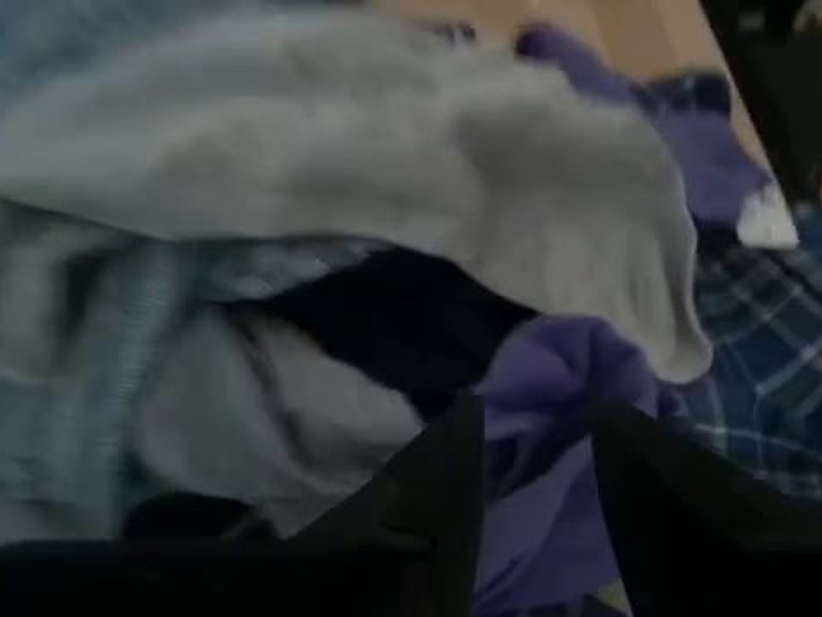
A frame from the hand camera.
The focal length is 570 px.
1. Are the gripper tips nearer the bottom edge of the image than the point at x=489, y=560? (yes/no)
No.
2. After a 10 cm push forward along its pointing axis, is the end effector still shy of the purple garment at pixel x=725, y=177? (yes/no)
Yes.
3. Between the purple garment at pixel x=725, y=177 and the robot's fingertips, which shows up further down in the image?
The robot's fingertips.
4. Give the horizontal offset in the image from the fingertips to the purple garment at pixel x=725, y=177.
11.2 cm right.
